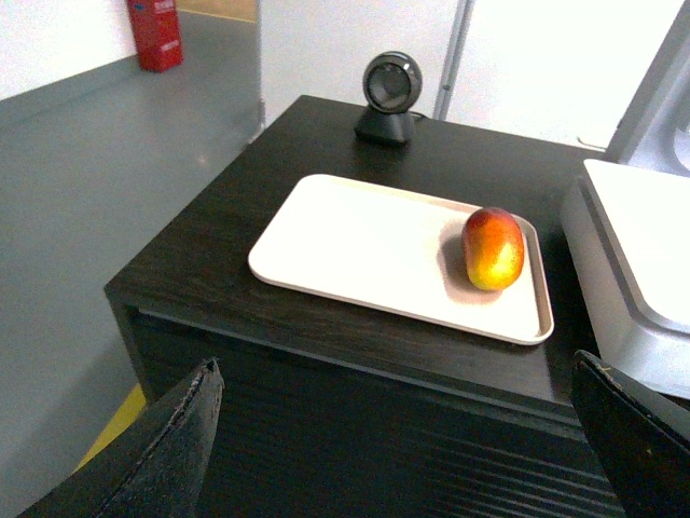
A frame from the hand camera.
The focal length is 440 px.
Determine the left-right offset of the beige tray at (356, 243) from the fingertips. In centimeters, please. Left 0.5 centimeters
How far do I shift left or right to line up with the dark red mango at (493, 248) (centimeters)? Right 12.8 centimeters
